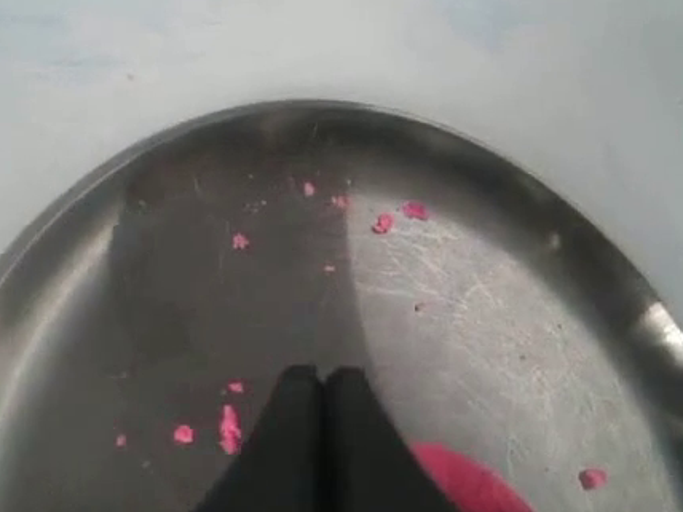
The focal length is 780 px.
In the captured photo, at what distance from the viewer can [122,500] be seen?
18.0cm

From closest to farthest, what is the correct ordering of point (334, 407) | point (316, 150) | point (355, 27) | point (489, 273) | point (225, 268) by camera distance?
1. point (334, 407)
2. point (225, 268)
3. point (316, 150)
4. point (489, 273)
5. point (355, 27)

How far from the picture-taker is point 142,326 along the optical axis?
0.20 meters

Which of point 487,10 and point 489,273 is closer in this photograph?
point 489,273

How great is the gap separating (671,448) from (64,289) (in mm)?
205

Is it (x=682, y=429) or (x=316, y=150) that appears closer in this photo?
(x=316, y=150)

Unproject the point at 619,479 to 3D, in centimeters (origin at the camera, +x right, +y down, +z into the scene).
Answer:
(8.9, 7.1, 26.1)

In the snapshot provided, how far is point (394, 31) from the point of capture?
1.009 feet

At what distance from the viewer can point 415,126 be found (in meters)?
0.27

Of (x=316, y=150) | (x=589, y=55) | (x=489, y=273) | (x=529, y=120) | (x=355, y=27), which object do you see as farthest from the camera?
(x=589, y=55)

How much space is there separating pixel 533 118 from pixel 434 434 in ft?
0.50

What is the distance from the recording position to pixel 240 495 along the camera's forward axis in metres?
0.08

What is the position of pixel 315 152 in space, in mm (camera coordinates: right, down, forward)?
(-8, -33, 247)

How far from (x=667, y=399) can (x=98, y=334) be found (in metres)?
0.19

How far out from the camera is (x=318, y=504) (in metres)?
0.09

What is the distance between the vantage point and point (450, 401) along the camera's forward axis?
24.0 cm

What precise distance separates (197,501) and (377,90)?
0.16m

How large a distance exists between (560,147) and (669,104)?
3.68 inches

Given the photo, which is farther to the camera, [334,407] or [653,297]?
[653,297]

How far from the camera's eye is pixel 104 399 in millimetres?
186

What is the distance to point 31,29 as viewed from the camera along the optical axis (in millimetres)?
224

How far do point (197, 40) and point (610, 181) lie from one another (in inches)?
7.21

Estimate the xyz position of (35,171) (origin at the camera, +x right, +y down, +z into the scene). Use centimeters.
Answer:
(-8.1, -2.2, 20.5)
